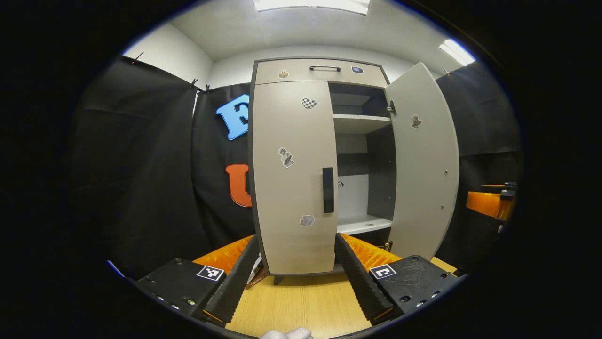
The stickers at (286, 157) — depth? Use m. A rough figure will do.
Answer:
The camera is 0.44 m from the stickers at (286, 157).
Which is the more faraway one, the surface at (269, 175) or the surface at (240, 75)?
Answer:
That's the surface at (240, 75).
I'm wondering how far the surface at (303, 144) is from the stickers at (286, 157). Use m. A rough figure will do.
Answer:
Roughly 0.06 m.
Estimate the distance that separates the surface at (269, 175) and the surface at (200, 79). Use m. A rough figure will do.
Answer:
I get 1.52 m.
